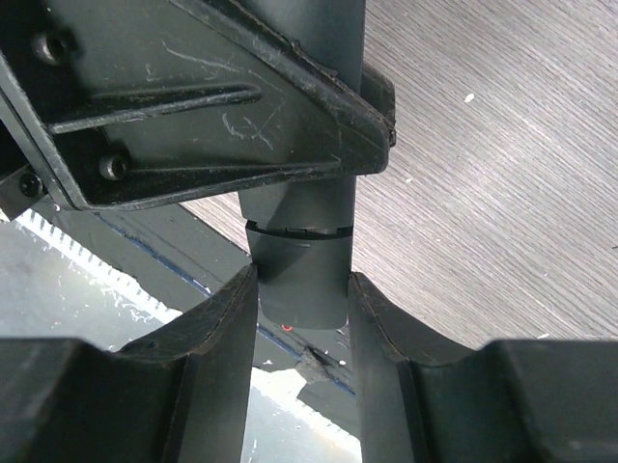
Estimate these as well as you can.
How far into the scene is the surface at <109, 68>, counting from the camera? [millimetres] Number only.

89

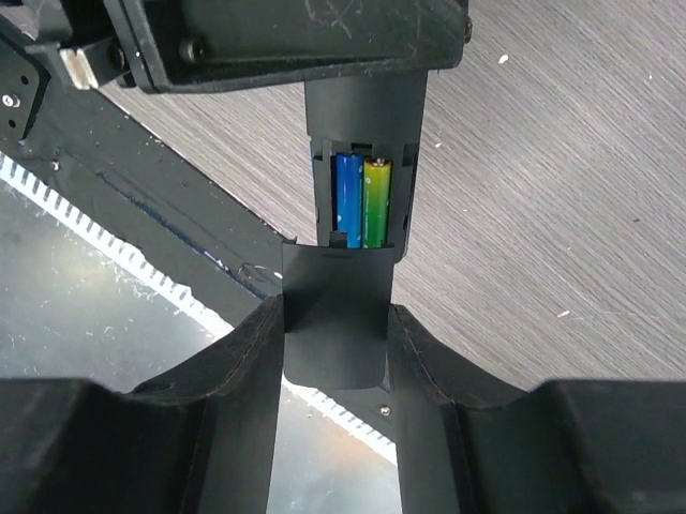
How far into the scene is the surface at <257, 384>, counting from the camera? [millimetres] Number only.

90

